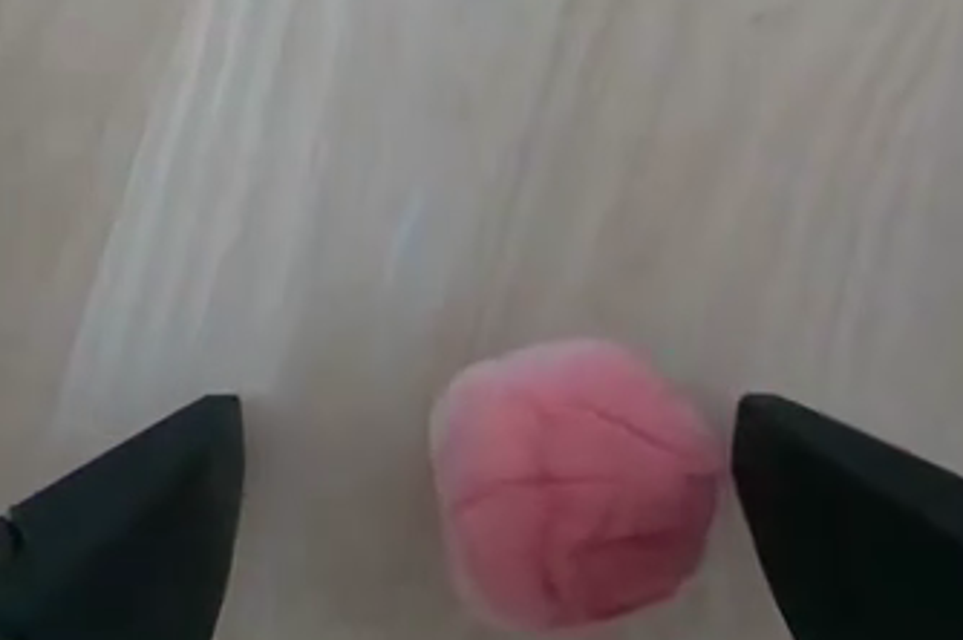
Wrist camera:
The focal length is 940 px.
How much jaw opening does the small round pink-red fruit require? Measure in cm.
3.2
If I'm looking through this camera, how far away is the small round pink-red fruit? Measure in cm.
9.9
